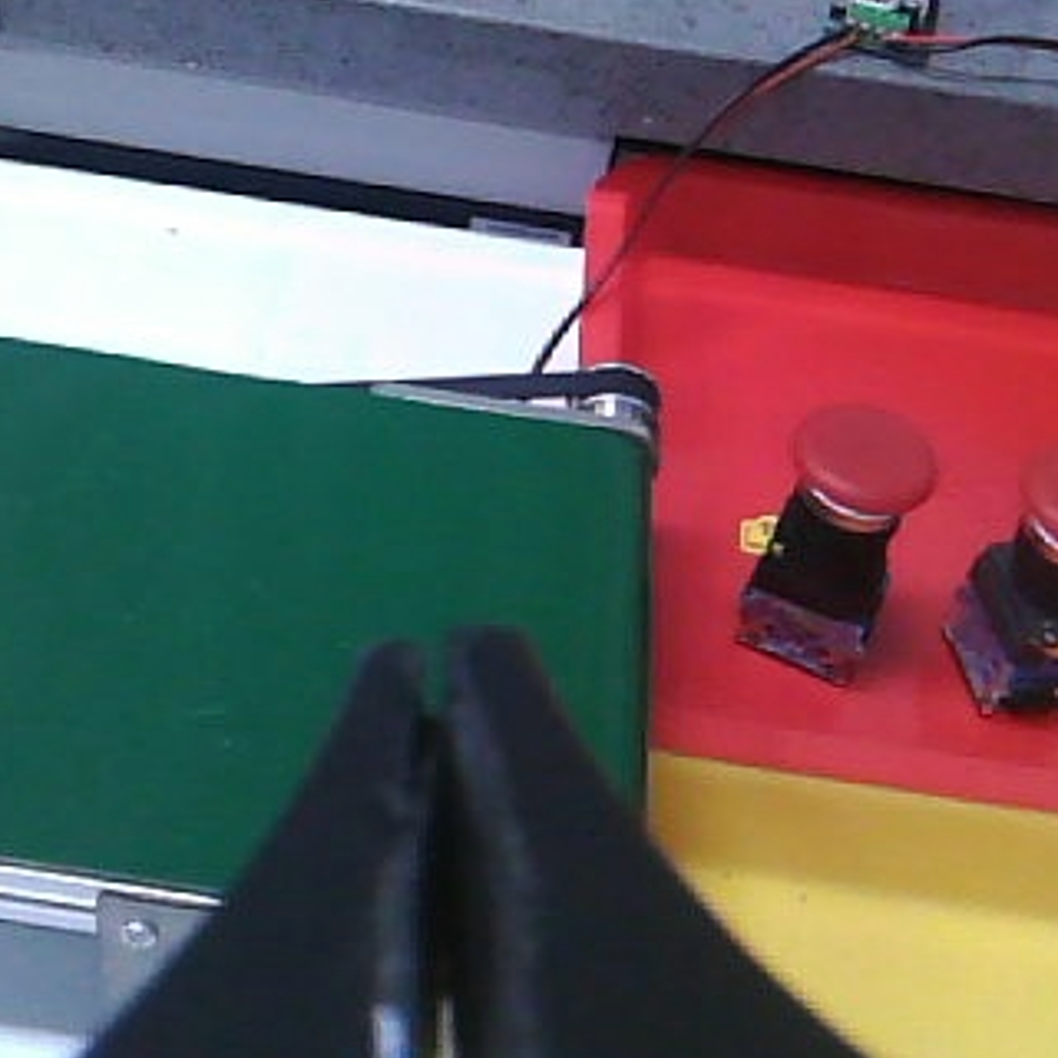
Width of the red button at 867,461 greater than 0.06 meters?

nope

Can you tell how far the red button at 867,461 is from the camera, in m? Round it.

0.43

